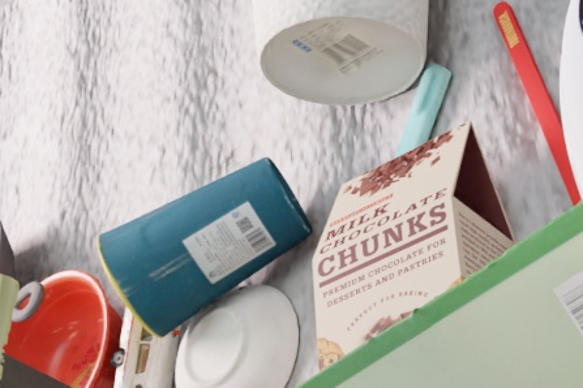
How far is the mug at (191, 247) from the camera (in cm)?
77.4
